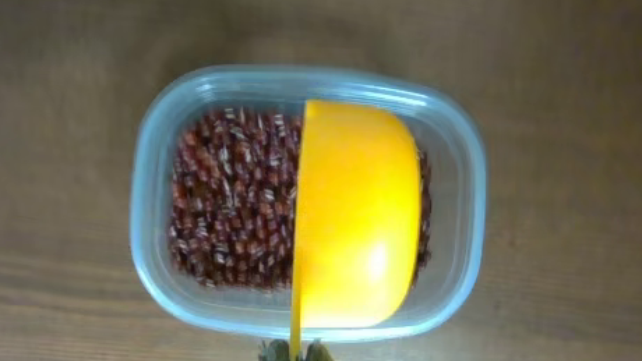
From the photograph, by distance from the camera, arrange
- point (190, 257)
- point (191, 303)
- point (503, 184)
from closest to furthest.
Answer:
point (191, 303), point (190, 257), point (503, 184)

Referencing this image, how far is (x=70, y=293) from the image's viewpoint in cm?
25.3

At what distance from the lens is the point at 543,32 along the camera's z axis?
1.009 feet

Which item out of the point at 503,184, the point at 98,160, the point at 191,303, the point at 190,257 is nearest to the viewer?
the point at 191,303

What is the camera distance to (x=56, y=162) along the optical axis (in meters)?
0.256

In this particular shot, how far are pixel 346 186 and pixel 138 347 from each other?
21.1 cm

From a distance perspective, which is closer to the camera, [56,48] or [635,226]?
[56,48]

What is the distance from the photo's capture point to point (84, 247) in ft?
0.838

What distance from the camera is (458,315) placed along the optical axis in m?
0.288

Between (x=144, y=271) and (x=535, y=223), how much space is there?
0.242 metres

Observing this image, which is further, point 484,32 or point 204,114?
point 484,32

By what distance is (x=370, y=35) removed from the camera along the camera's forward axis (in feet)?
0.948

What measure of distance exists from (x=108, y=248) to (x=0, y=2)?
156 millimetres

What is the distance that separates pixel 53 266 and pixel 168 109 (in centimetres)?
13.2

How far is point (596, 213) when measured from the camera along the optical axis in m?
0.307

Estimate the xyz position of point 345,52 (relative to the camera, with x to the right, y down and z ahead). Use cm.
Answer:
(1.5, -8.0, 28.6)

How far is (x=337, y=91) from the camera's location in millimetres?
211

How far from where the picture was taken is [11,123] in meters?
0.253

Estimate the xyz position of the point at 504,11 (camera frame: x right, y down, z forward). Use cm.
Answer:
(12.0, -11.0, 30.4)

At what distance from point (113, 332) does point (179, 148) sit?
12.5 cm

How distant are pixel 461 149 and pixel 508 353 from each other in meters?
0.157

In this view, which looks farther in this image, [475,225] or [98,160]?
[98,160]

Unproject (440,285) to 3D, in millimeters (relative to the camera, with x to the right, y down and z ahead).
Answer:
(58, 51, 219)
